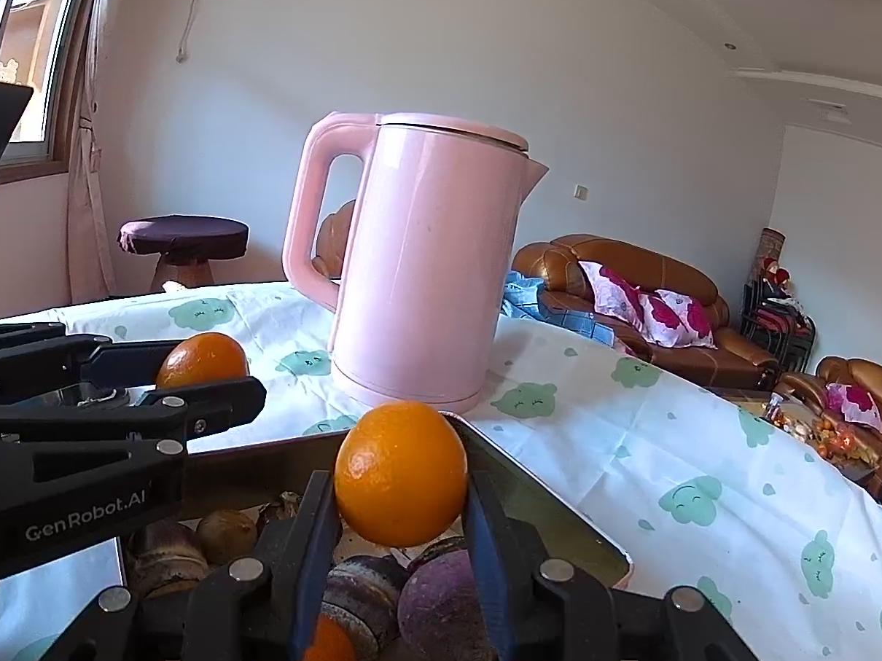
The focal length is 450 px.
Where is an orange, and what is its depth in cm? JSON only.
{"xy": [401, 466], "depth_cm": 10.5}
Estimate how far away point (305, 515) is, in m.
0.097
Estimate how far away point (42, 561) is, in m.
0.067
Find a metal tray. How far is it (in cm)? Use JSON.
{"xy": [243, 476], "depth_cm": 21.0}
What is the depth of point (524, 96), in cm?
225.8
